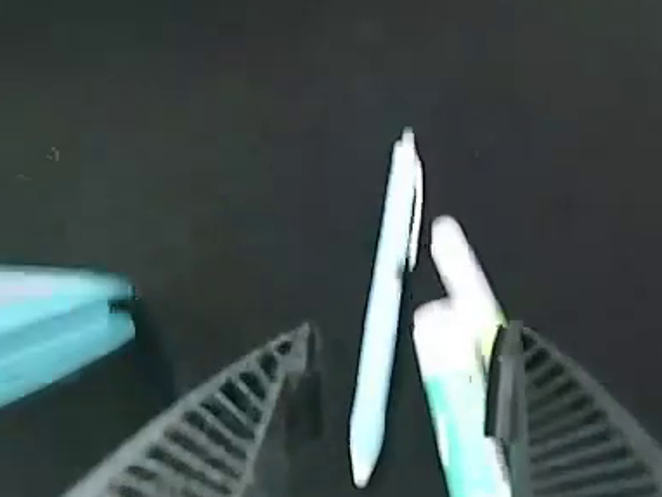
Operator: Work out whether the spot at pixel <553, 28> or the spot at pixel <214, 329> is the more distant one. Answer in a sentence.
Robot: The spot at pixel <553, 28> is deeper.
Operator: Order the spot at pixel <435, 477> and the spot at pixel <371, 232> by distance to the camera: which is closest? Answer in a sentence.
Robot: That's the spot at pixel <435, 477>.
Operator: How far away from the viewer does the pen at <383, 305> sit (mm)? Tell me briefly.
Robot: Approximately 283 mm.
Operator: depth from camera for the spot at pixel <240, 277>
Report lengths in mm. Tell me briefly.
Robot: Depth: 298 mm.
